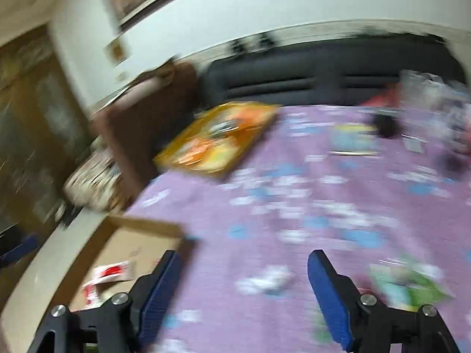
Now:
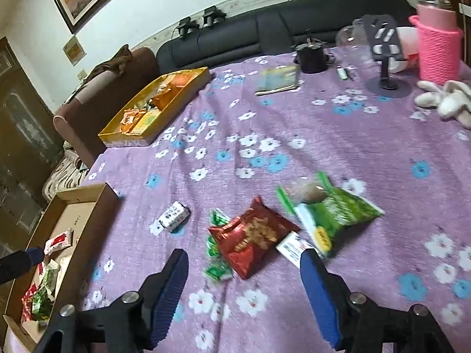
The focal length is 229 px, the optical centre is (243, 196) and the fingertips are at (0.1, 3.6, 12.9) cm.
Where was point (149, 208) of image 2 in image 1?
[237, 262]
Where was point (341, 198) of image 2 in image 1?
[423, 281]
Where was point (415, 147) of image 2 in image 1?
out of view
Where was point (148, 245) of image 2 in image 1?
[244, 303]
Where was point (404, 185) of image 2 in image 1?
[462, 271]
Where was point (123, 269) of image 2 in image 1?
[214, 324]
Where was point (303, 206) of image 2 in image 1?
[398, 287]
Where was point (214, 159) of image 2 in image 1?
[306, 223]
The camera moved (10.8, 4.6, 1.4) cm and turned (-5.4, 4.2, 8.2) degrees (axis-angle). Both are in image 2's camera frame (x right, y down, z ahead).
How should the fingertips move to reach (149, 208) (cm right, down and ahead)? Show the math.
Same point in image 1: (237, 262)
Lens distortion: too large to triangulate
Depth by eye ~ 29.0 cm
Right of the camera ~ -12.7 cm
Down from the camera ~ 1.6 cm
Offset = (right, down, depth) - fingertips = (-12.7, 1.6, 29.0) - (0.1, 3.6, 12.9) = (-12.8, -2.0, 16.1) cm
Between the fingers? no
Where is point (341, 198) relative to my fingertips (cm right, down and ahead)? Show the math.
Same point in image 1: (423, 281)
Lens distortion: too large to triangulate
Depth by eye ~ 16.7 cm
Right of the camera ~ 7.6 cm
Down from the camera ~ 0.2 cm
Offset = (right, down, depth) - fingertips = (7.6, 0.2, 16.7) - (0.1, 3.6, 12.9) = (7.5, -3.4, 3.8) cm
Between the fingers? no
